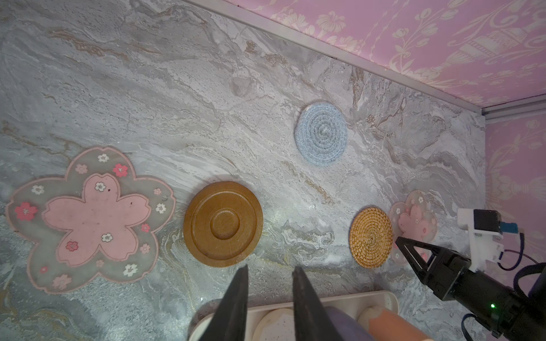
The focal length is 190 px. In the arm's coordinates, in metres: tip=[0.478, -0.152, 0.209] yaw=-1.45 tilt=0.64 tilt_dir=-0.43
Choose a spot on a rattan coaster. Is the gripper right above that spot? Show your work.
Rattan coaster: at (370, 235)
Going straight down, the gripper lands at: (220, 215)
Offset right in the picture ≈ 0.282 m
Offset up in the picture ≈ -0.053 m
Picture right, in the arm's axes = (cos(yaw), sin(yaw)) = (cos(-1.45), sin(-1.45)) = (0.121, -0.993)
Picture up, in the arm's axes = (-sin(yaw), cos(yaw)) = (0.993, 0.121)
Move = offset right × picture right + offset up × picture up = 0.282 × (0.121, -0.993) + (-0.053) × (0.993, 0.121) = (-0.019, -0.286) m
Target = tip + move = (0.478, -0.152) + (-0.019, -0.286) = (0.459, -0.438) m
Distance to move = √((-0.019)² + (-0.286)²) = 0.287 m
Lined up (within 0.02 m)? 0.287 ≥ 0.02, so no
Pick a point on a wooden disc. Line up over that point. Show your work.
Wooden disc: at (224, 217)
Going straight down, the gripper lands at: (220, 215)
Offset right in the picture ≈ 0.007 m
Offset up in the picture ≈ -0.004 m
Picture right, in the arm's axes = (cos(yaw), sin(yaw)) = (cos(-1.45), sin(-1.45)) = (0.121, -0.993)
Picture up, in the arm's axes = (-sin(yaw), cos(yaw)) = (0.993, 0.121)
Move = offset right × picture right + offset up × picture up = 0.007 × (0.121, -0.993) + (-0.004) × (0.993, 0.121) = (-0.003, -0.007) m
Target = tip + move = (0.478, -0.152) + (-0.003, -0.007) = (0.475, -0.159) m
Distance to move = √((-0.003)² + (-0.007)²) = 0.008 m
Lined up before moving (within 0.02 m)? 0.008 < 0.02, so yes
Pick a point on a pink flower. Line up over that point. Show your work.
Pink flower: at (120, 169)
Going straight down, the gripper lands at: (220, 215)
Offset right in the picture ≈ -0.118 m
Offset up in the picture ≈ 0.058 m
Picture right, in the arm's axes = (cos(yaw), sin(yaw)) = (cos(-1.45), sin(-1.45)) = (0.121, -0.993)
Picture up, in the arm's axes = (-sin(yaw), cos(yaw)) = (0.993, 0.121)
Move = offset right × picture right + offset up × picture up = -0.118 × (0.121, -0.993) + 0.058 × (0.993, 0.121) = (0.043, 0.124) m
Target = tip + move = (0.478, -0.152) + (0.043, 0.124) = (0.521, -0.028) m
Distance to move = √(0.043² + 0.124²) = 0.131 m
Lined up before moving (within 0.02 m)? 0.131 ≥ 0.02, so no
